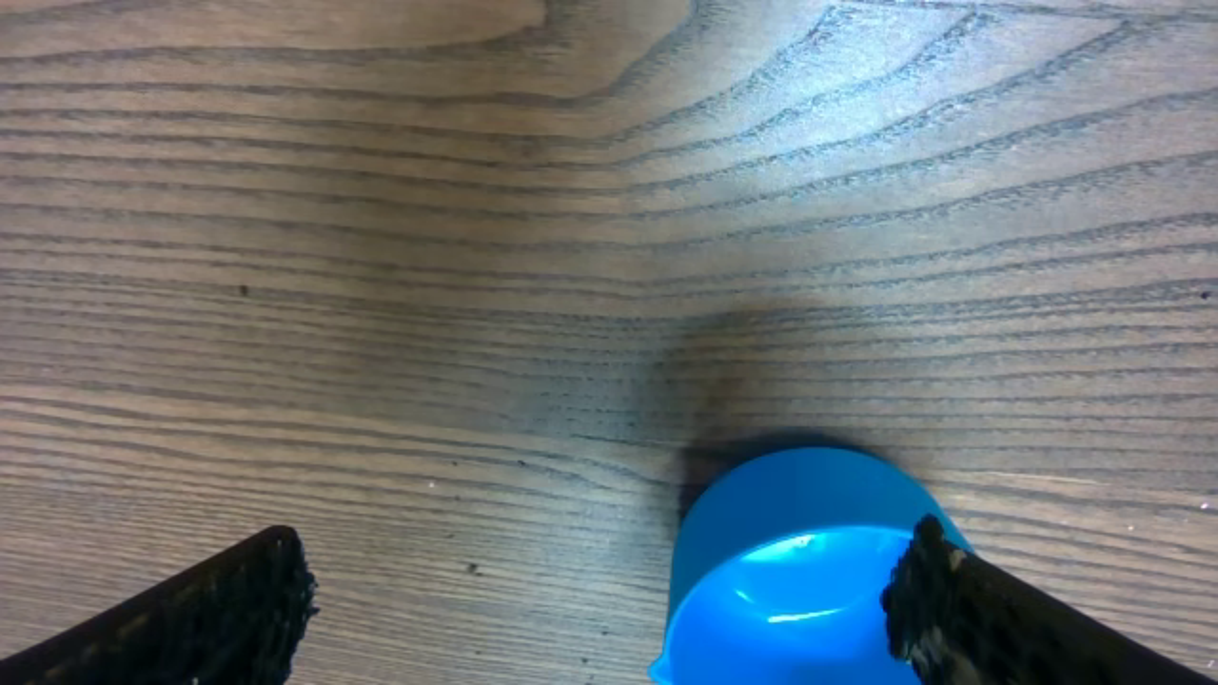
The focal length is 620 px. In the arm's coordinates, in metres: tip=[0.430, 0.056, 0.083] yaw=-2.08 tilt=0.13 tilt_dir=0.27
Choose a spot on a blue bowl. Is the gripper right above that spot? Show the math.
Blue bowl: pixel (796, 529)
Spot straight below the gripper: (637, 353)
Error right in the image ≈ 0.040 m
Error up in the image ≈ -0.026 m
Image right, in the arm's axes = (cos(yaw), sin(yaw)) = (cos(-2.08), sin(-2.08)) = (-0.487, -0.873)
Image up, in the arm's axes = (-sin(yaw), cos(yaw)) = (0.873, -0.487)
Move = error right * image right + error up * image up = 0.040 * (-0.487, -0.873) + (-0.026) * (0.873, -0.487) = (-0.042, -0.022) m
New position = tip + move = (0.430, 0.056) + (-0.042, -0.022) = (0.388, 0.034) m
Distance to move = sqrt((-0.042)^2 + (-0.022)^2) = 0.047 m
Lined up (within 0.02 m)? 0.047 >= 0.02, so no
